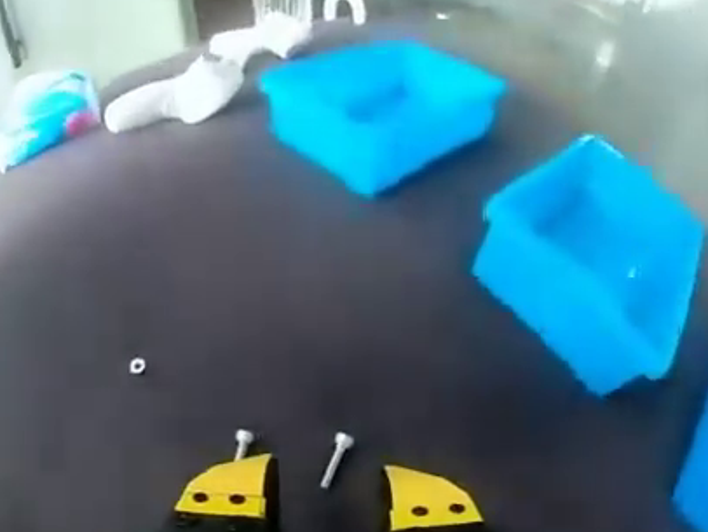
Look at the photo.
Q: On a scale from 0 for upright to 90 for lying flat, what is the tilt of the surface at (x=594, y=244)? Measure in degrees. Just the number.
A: 89
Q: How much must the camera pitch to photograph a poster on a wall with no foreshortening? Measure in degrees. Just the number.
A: 52
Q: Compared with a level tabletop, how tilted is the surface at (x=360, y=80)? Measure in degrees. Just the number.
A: 63
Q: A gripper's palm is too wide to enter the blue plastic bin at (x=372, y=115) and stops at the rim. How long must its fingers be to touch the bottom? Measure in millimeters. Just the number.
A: 49
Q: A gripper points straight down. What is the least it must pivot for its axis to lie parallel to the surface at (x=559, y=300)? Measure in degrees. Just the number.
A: 3
